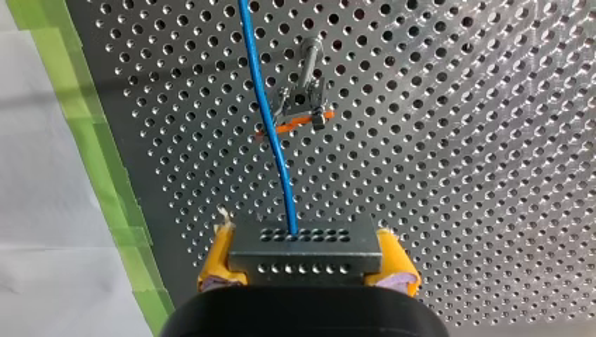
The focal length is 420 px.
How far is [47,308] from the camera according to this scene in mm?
545

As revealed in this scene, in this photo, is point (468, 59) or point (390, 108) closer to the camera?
point (468, 59)

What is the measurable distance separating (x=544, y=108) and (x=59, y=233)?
0.50 meters

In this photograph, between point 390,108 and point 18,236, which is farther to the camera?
point 18,236

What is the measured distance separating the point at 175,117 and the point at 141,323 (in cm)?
29.3

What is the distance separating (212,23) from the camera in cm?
34.2

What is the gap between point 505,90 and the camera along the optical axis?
1.146 feet

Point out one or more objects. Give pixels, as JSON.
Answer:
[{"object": "connector", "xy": [305, 243]}]

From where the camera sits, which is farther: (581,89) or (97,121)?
(97,121)

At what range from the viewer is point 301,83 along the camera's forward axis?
0.26 meters

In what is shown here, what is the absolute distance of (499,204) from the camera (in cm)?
40.5

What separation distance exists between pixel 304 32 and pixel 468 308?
34.4 centimetres

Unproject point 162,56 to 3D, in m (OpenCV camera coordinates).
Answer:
(-0.116, -0.105, 0.360)

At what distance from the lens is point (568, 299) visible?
452 millimetres

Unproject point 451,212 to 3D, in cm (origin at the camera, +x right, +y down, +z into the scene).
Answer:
(14.8, 3.1, 41.1)

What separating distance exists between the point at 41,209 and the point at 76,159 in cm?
9.1

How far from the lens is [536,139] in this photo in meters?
0.37

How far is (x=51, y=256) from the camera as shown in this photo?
1.631 feet
